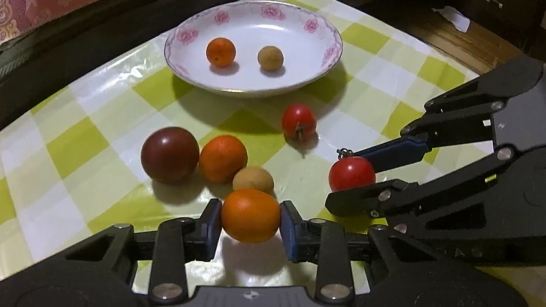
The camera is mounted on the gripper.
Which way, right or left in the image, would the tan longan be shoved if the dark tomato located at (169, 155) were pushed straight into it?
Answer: Right.
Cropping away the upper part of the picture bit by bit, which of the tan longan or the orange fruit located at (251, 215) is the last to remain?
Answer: The orange fruit.
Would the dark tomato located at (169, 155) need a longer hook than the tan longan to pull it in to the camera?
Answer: No.
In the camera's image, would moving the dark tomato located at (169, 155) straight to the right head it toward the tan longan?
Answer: Yes.
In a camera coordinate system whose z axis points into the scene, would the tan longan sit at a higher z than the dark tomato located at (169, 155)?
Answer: Yes.
